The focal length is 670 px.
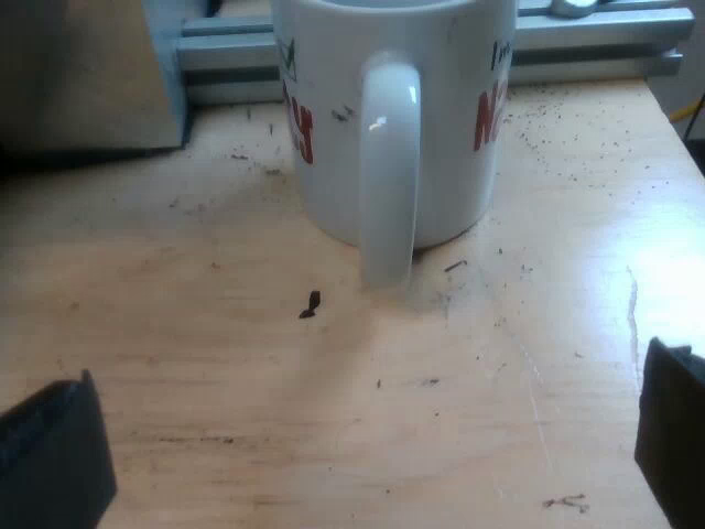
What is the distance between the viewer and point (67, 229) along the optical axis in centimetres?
27.9

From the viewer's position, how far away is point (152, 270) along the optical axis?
0.855 feet

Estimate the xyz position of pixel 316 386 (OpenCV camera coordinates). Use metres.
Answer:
(-0.015, 0.036, 0.220)

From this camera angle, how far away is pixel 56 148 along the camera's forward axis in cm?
30.4

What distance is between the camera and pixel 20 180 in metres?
0.30

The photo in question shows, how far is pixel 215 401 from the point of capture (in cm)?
21.8

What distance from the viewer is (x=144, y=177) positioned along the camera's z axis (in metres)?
0.30

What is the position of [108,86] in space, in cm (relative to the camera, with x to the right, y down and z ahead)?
(-10.7, -8.0, 28.5)

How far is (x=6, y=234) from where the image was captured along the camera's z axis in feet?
0.91

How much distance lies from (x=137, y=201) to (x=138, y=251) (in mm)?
32

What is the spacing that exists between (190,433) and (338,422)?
0.152 ft

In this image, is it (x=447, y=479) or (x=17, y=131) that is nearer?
(x=447, y=479)

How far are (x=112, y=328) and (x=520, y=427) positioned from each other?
5.67 inches

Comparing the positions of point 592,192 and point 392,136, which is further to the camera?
point 592,192

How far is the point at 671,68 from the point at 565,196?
11.0 cm

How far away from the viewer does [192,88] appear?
0.33 m
